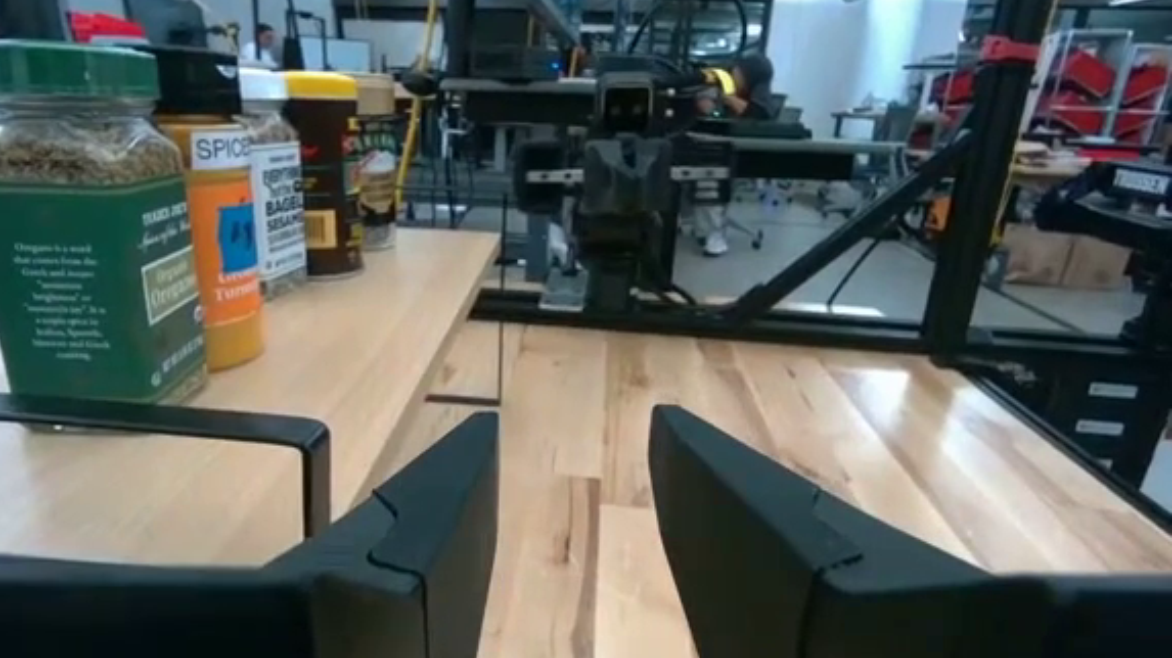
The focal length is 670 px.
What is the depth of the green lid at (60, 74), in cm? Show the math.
Real span ≈ 1.2 cm
Edges: (60, 43), (60, 95)
Span in pixels = 95 - 43 = 52 px
Depth = focal length × real span / span in pixels = 670 × 1.2 / 52 = 15.5 cm
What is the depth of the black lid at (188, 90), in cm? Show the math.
Real span ≈ 2.1 cm
Edges: (188, 114), (190, 47)
Span in pixels = √((190 - 188)² + (114 - 47)²) = 67 px
Depth = focal length × real span / span in pixels = 670 × 2.1 / 67 = 21.0 cm
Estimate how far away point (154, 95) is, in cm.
18.6
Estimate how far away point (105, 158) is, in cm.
17.2
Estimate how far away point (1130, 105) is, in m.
4.863
